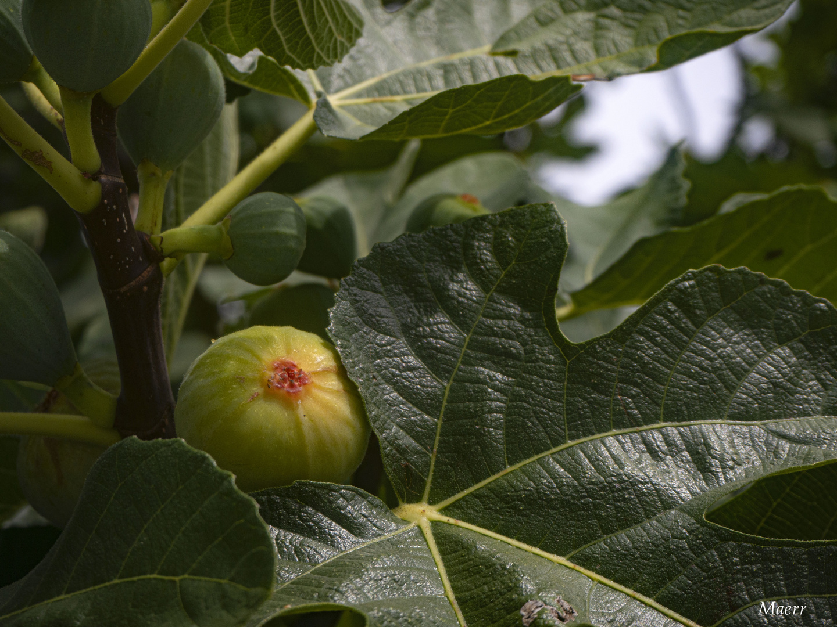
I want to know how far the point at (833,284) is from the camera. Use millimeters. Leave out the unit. 367
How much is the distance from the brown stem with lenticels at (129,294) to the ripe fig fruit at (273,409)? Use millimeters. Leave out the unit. 47
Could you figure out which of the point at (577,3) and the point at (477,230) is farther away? point at (577,3)
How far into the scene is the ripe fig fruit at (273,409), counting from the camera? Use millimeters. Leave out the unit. 279
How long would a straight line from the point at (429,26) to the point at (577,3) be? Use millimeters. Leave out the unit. 59
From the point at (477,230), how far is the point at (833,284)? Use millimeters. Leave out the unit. 134
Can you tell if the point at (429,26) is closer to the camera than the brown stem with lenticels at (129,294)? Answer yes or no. No.
